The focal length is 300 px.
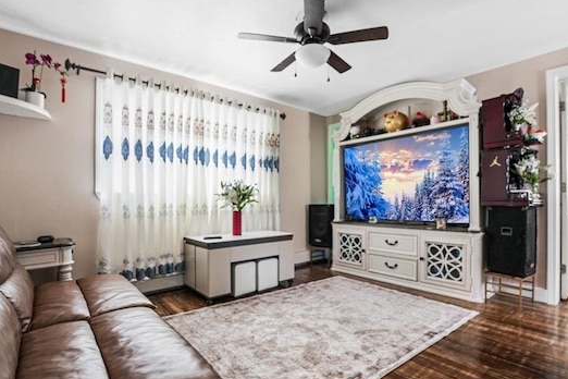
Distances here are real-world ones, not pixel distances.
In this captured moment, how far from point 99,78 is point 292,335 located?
124 inches

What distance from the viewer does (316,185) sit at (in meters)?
5.28

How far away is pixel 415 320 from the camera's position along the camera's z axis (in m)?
2.58

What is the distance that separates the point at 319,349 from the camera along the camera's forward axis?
2115 mm

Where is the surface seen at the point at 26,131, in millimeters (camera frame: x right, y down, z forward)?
(-2333, -523, 2820)

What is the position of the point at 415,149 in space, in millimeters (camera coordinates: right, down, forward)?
(1694, -505, 3786)

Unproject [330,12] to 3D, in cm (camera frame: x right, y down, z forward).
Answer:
(39, -146, 250)

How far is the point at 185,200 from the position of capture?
363 cm

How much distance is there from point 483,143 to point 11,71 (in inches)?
173

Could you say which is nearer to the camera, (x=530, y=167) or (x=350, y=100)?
(x=530, y=167)

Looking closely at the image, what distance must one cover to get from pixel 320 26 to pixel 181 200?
2409 millimetres

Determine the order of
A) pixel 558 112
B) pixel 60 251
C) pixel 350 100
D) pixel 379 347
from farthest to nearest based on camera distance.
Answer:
pixel 350 100, pixel 558 112, pixel 60 251, pixel 379 347

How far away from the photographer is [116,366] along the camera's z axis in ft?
3.82

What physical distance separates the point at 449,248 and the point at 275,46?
2913 mm

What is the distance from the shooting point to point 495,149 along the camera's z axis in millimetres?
3056

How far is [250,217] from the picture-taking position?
13.8 feet

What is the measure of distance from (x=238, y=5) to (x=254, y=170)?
7.15ft

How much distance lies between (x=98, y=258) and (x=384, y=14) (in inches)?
138

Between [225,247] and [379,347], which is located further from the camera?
[225,247]

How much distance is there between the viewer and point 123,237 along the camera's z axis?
10.5 feet

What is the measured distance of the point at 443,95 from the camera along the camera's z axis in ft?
11.5

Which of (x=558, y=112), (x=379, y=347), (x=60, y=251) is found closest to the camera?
(x=379, y=347)

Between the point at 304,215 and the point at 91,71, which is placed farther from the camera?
the point at 304,215
